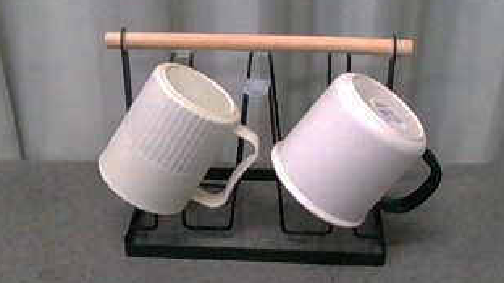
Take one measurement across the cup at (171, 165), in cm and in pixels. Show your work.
Real size ~ 11.5 cm
Opposite edges: (144, 208), (221, 87)
Apparent size = sqrt((221 - 144)**2 + (208 - 87)**2) = 143 px
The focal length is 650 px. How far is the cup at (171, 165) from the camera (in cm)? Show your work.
Distance = focal length * real size / apparent size = 650 * 11.5 / 143 = 52.3 cm
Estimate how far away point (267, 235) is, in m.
0.579
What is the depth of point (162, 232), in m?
0.582
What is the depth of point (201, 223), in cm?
59.1
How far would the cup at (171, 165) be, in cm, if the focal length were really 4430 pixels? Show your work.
Distance = focal length * real size / apparent size = 4430 * 11.5 / 143 = 356.3 cm
